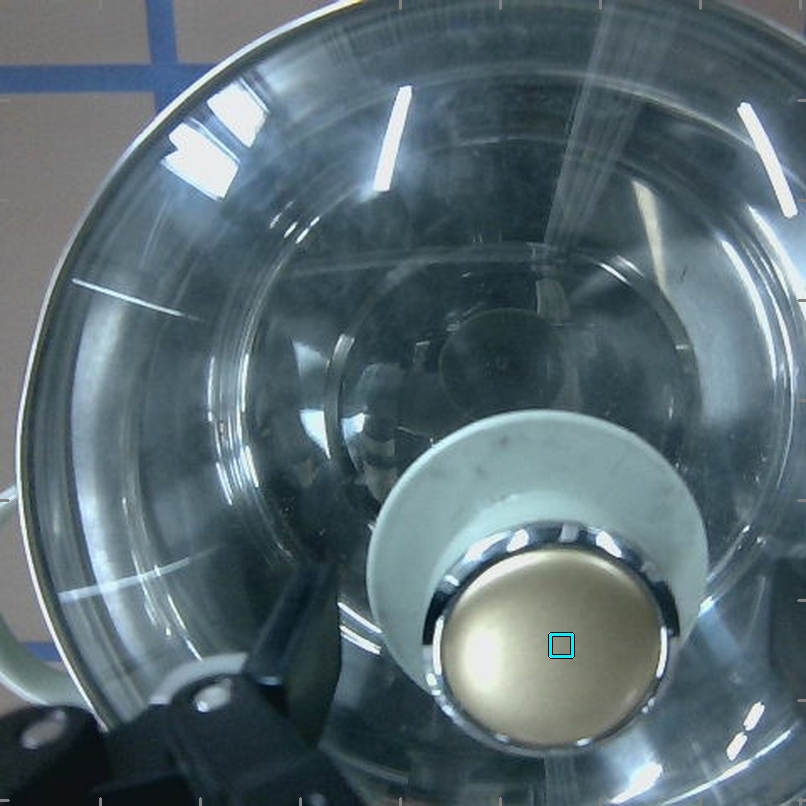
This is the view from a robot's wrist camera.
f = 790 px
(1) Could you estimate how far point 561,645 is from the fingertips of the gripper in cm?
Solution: 2.3
